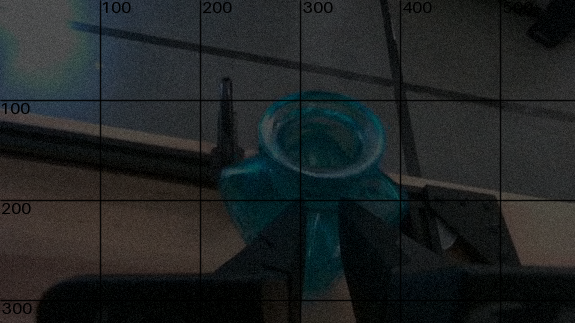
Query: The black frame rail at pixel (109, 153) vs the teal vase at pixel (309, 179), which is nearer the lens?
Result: the teal vase
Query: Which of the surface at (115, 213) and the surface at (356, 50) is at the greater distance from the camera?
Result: the surface at (356, 50)
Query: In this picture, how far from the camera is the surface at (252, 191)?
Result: 11.7 centimeters
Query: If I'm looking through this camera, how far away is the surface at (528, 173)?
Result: 150.3 centimeters
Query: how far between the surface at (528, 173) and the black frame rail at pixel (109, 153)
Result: 187.8 centimeters
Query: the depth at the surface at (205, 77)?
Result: 154.5 centimeters
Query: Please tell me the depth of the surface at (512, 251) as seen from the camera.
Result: 21.0 centimeters
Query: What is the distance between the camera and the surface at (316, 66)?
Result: 174.8 centimeters
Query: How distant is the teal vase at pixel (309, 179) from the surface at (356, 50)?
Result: 200.5 centimeters
